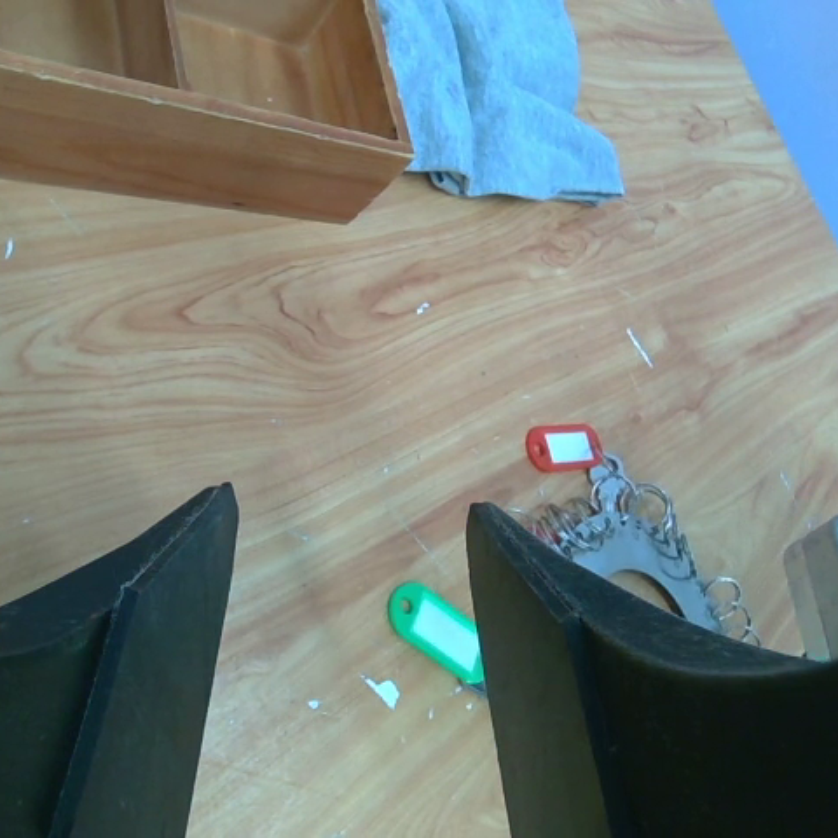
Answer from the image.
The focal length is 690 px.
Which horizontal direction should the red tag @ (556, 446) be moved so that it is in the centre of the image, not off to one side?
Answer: Left
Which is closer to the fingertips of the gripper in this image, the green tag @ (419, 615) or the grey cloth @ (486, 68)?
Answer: The green tag
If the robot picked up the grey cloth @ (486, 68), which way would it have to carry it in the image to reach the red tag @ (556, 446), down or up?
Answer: Down
